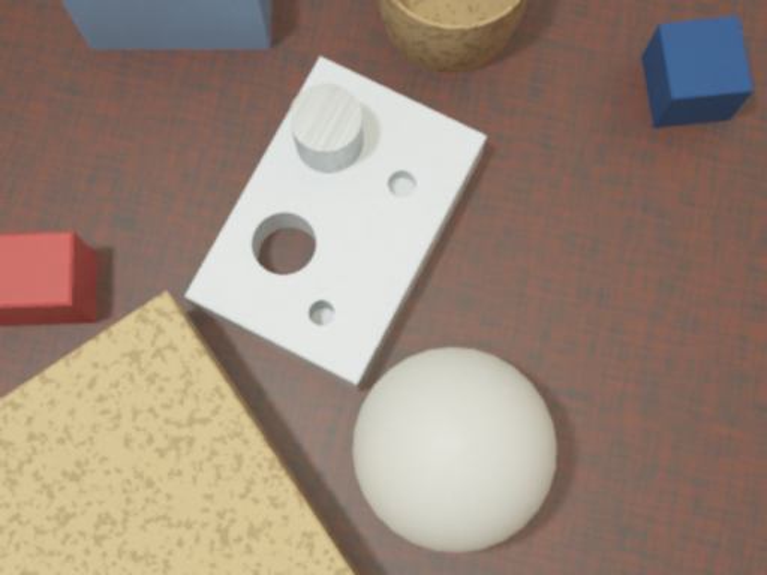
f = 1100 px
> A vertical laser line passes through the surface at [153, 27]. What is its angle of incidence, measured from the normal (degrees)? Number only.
90
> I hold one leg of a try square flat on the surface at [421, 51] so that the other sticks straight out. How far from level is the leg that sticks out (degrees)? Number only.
4
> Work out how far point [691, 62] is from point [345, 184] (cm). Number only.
11.1
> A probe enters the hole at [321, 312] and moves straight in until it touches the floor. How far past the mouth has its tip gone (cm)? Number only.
1.3
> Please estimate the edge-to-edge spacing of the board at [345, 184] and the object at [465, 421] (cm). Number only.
0.7
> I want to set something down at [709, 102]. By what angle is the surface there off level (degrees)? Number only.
89
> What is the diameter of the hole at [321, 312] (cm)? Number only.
0.8
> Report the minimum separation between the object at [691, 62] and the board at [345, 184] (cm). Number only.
5.6
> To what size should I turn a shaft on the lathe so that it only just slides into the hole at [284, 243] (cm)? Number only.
2.0
